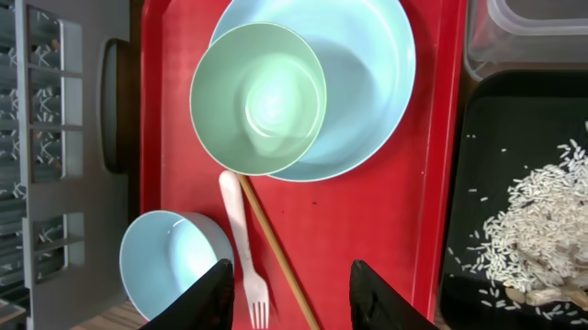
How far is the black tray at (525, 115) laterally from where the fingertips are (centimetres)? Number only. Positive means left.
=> -17.3
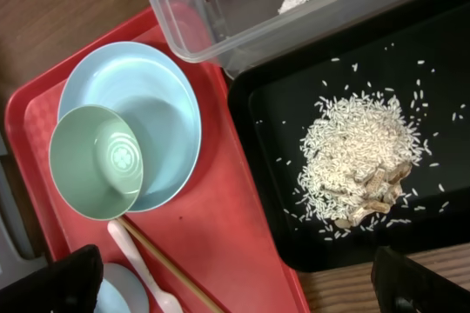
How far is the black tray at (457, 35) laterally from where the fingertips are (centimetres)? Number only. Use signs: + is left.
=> -18.1
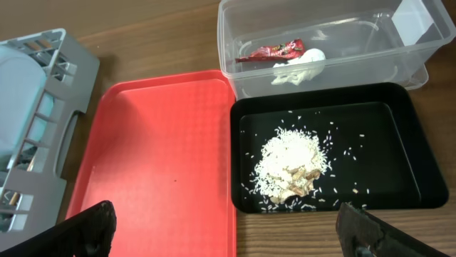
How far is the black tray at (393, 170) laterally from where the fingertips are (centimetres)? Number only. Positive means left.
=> -24.3
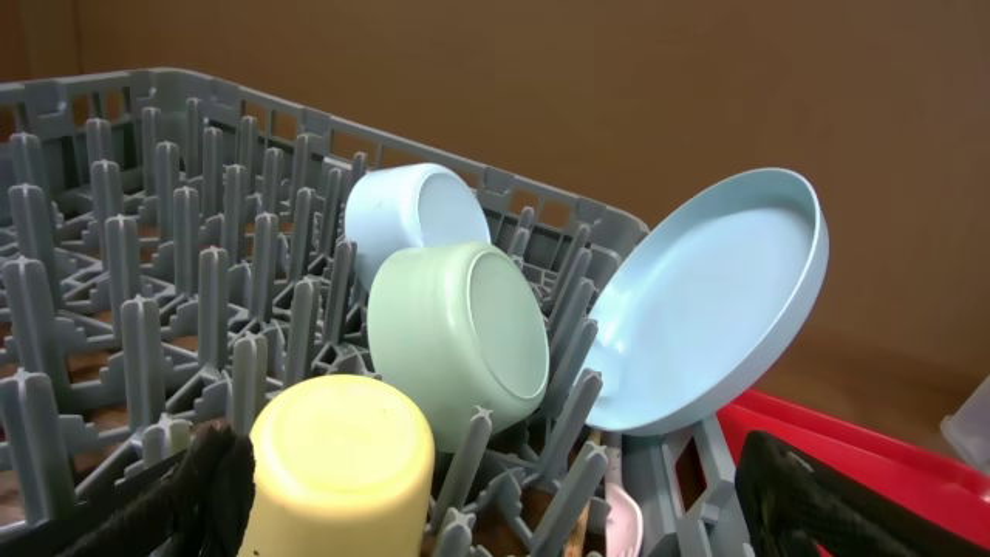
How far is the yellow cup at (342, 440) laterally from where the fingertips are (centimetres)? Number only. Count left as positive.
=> +4.6
